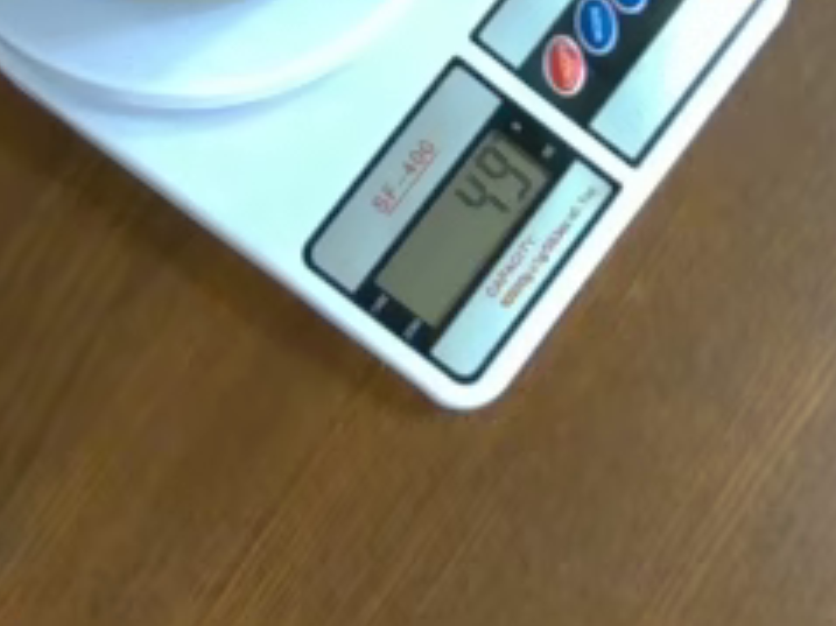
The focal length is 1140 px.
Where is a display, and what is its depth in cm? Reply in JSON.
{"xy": [494, 187], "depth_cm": 29.6}
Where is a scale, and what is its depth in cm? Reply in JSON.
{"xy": [418, 113], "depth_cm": 29.5}
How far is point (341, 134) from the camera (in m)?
0.293
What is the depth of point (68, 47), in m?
0.280
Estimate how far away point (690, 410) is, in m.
0.307
